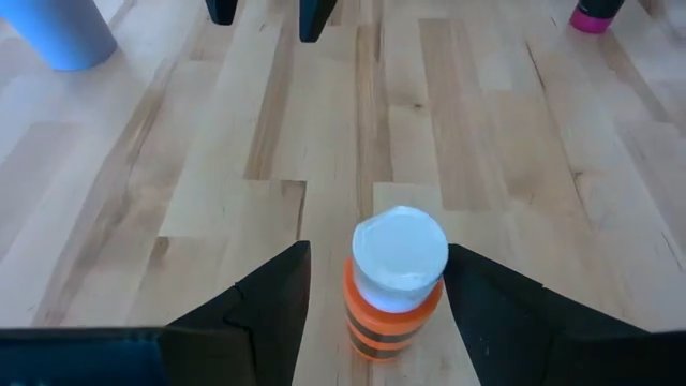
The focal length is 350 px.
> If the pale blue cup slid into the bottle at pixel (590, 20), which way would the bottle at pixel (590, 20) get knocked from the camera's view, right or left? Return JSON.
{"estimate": "right"}
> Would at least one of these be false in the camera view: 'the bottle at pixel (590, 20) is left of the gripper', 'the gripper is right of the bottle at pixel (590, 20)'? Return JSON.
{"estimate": "yes"}
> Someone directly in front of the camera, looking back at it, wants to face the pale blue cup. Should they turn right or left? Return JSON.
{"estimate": "right"}
